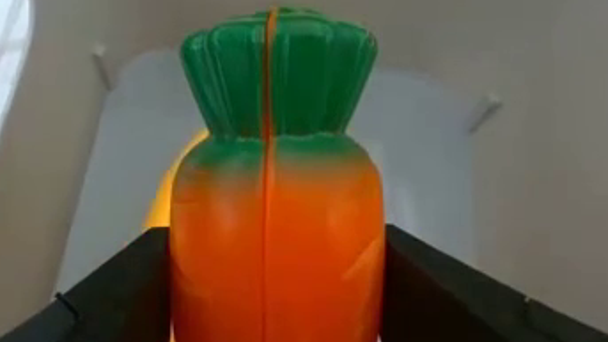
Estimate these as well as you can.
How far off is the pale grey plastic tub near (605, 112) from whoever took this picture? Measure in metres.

0.139

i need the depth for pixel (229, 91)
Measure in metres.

0.100

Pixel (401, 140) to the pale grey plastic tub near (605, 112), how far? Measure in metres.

0.068

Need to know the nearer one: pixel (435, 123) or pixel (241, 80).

pixel (241, 80)

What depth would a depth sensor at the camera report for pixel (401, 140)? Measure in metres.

0.197

